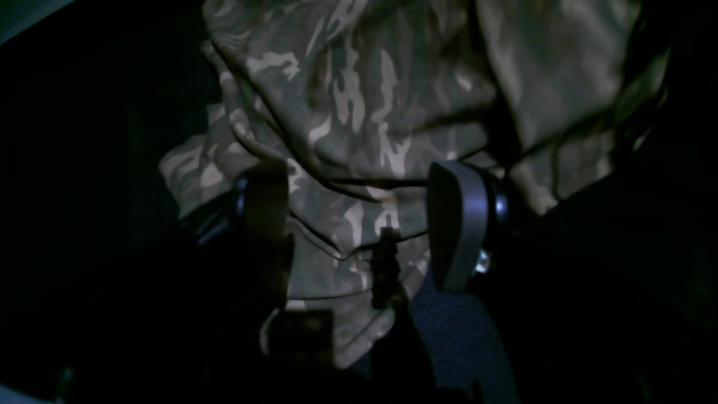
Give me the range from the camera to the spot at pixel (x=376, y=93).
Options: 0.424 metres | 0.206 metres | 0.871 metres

0.206 metres

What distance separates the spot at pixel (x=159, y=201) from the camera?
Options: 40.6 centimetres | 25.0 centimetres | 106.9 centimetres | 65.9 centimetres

25.0 centimetres

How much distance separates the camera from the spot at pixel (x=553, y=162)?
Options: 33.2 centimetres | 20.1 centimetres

20.1 centimetres

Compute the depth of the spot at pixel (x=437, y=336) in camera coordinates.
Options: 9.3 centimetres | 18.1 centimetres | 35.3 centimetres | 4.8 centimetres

18.1 centimetres

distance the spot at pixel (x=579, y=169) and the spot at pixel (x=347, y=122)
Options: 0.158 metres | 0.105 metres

0.158 metres

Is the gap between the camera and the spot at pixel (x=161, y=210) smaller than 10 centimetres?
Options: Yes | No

No

